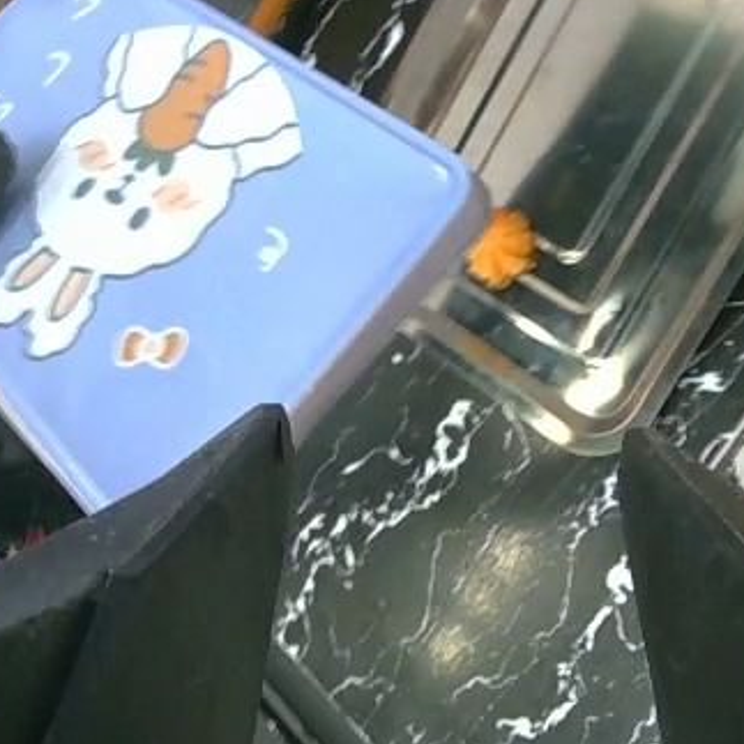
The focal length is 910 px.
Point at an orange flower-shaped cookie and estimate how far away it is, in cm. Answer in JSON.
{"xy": [500, 259], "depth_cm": 51.8}
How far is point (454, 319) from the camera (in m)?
0.541
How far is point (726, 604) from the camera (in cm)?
8.6
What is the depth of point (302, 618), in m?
0.570
